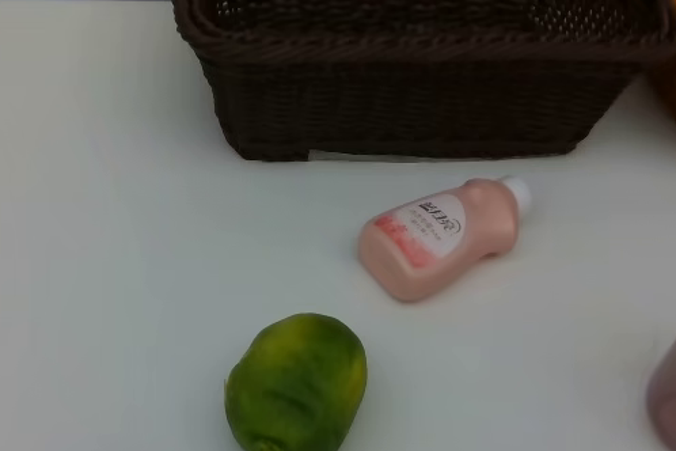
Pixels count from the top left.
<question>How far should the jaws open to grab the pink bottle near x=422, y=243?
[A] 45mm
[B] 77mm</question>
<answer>A</answer>
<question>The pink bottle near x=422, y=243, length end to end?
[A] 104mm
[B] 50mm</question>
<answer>A</answer>
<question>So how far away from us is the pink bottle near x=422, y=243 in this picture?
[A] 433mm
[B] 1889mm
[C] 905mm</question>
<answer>A</answer>
